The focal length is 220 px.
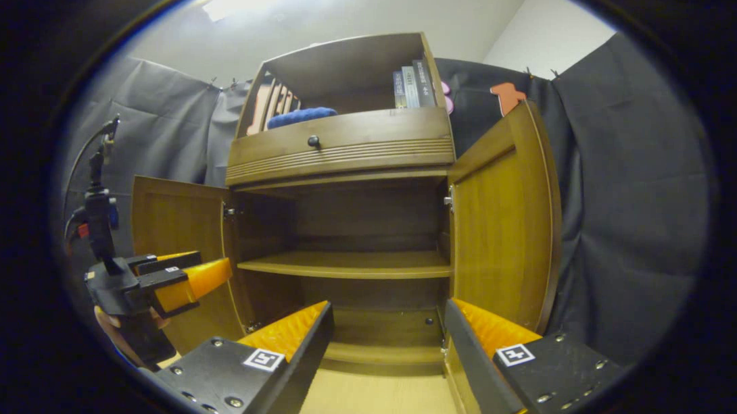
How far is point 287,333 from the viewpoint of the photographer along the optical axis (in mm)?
97

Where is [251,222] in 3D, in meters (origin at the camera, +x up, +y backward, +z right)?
(-0.048, -0.562, -0.341)

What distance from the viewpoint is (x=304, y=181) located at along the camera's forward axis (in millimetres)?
445

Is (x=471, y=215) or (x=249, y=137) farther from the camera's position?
(x=249, y=137)

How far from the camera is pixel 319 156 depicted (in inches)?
17.18

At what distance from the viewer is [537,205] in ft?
0.404

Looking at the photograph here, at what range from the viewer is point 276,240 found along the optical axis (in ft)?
2.287

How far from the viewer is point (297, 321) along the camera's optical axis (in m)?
0.114

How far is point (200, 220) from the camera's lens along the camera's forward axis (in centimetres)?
37.9

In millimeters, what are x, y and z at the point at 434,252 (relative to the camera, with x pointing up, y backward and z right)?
(-162, -638, 204)

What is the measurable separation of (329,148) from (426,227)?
490 mm

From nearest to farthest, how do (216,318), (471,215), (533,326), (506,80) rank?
(533,326)
(471,215)
(216,318)
(506,80)

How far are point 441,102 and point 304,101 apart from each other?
74.2 centimetres

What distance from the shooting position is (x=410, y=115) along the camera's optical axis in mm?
419

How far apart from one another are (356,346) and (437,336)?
24.5 centimetres

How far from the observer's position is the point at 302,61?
25.00 inches

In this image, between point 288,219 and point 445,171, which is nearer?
point 445,171

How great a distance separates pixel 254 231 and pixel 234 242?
0.095 meters

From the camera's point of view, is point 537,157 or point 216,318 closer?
point 537,157

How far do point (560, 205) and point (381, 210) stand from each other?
687 mm

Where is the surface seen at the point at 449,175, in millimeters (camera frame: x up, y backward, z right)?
(68, -388, 153)

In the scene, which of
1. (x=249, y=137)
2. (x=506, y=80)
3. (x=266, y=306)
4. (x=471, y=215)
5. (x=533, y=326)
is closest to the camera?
(x=533, y=326)

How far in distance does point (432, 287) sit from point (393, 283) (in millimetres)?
151
